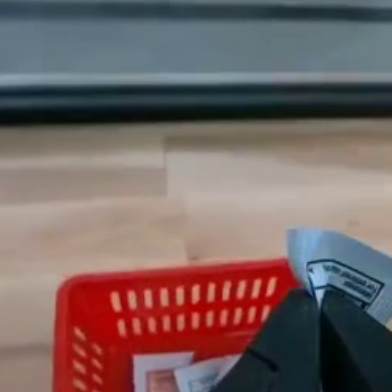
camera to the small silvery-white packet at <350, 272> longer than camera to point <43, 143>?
Nope

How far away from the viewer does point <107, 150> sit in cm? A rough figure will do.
33 centimeters

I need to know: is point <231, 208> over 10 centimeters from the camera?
Yep

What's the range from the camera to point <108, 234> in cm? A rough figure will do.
30 centimeters

